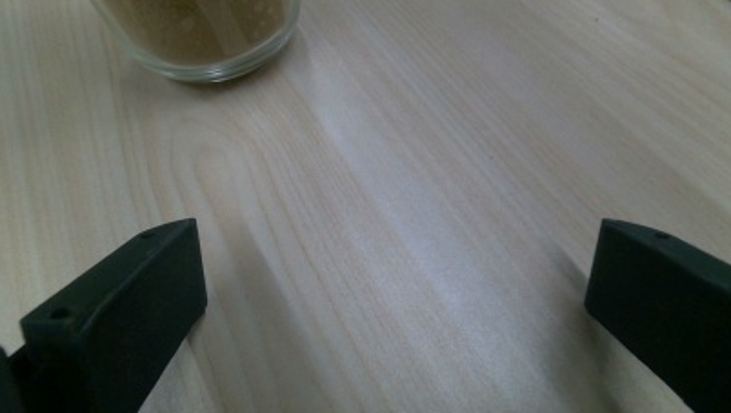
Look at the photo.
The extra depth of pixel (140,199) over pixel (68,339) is 0.093 metres.
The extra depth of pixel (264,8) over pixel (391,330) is 0.033 metres.
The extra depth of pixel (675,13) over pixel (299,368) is 0.079 metres.
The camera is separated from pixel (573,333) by 0.126 metres.
